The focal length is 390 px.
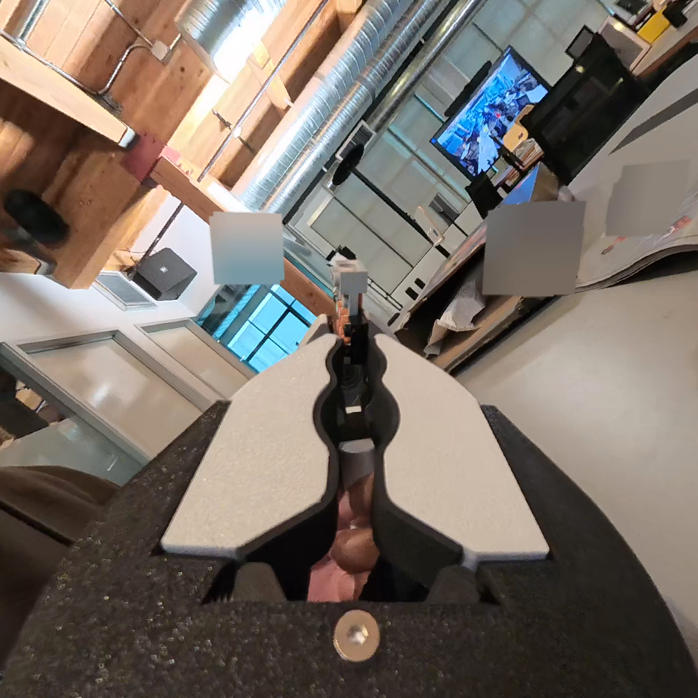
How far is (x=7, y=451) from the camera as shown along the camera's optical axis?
2371mm

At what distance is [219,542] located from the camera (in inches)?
2.49

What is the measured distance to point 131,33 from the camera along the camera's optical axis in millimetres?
2844

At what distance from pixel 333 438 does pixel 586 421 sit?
14.3 centimetres

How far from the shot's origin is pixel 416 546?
0.068 m

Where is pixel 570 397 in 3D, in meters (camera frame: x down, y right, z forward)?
(0.032, 0.140, 0.243)

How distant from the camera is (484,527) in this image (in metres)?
0.066

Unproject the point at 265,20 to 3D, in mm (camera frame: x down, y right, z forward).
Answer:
(-2045, -524, 2535)

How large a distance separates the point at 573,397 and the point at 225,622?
24.6cm

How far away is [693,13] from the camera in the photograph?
1941 mm

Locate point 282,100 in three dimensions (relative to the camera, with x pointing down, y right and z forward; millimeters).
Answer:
(-2778, -746, 4515)

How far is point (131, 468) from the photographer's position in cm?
255.8

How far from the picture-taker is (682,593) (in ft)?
0.389

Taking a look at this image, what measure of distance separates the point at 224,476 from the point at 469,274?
1.722 feet

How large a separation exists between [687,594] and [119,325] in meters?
3.868

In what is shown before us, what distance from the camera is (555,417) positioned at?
24.1 centimetres
